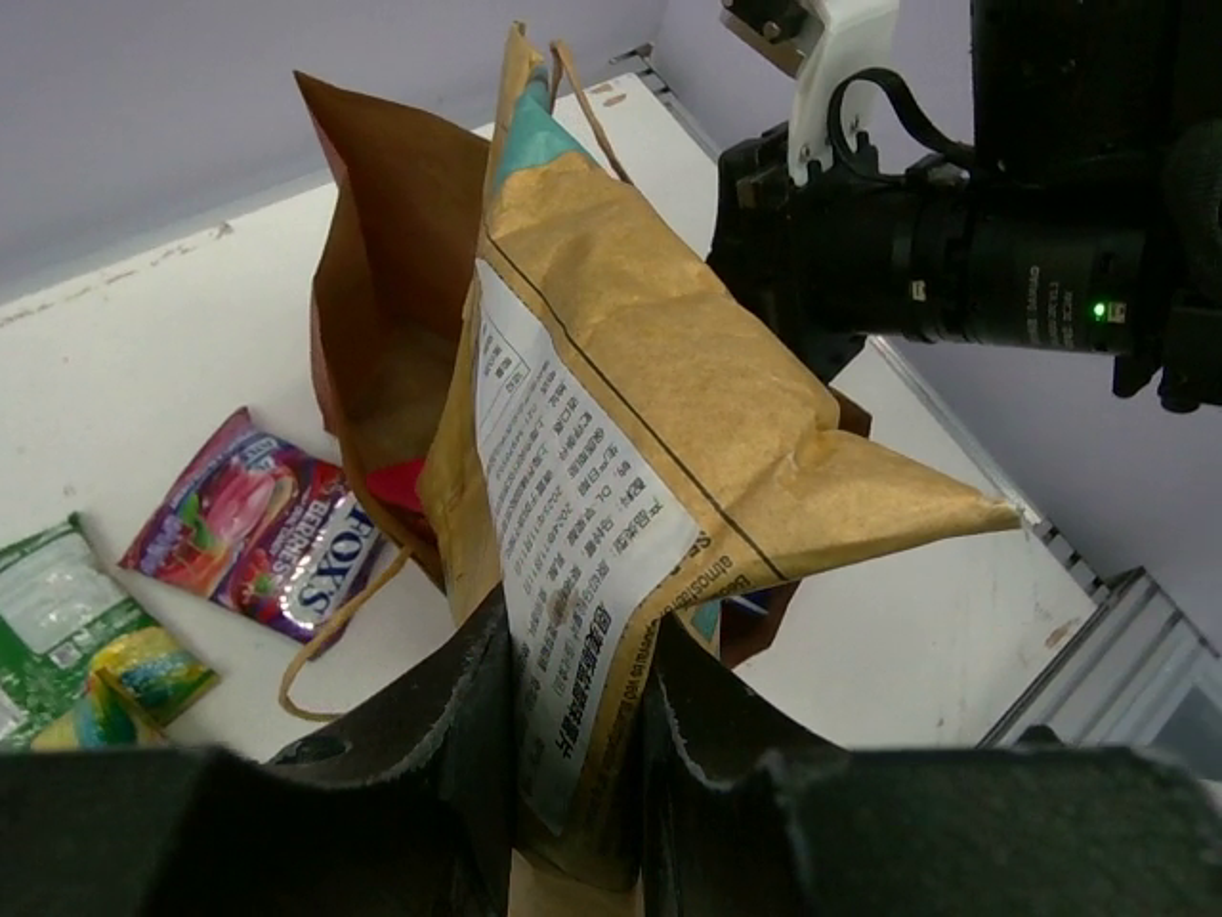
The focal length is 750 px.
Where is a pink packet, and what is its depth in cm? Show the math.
Position in the image: (260, 530)
Opposite edges: (177, 482), (350, 593)
Size in pixels = √((350 - 177)² + (593 - 482)²) = 206 px
Real size ≈ 14.1 cm
Distance = focal length × real size / size in pixels = 750 × 14.1 / 206 = 51.3 cm
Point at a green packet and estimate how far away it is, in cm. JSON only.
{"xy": [73, 629], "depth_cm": 44.9}
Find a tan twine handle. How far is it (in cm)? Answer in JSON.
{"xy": [346, 612], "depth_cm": 50.0}
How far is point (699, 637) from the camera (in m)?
0.111
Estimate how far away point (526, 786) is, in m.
0.114
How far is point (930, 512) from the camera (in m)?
0.097
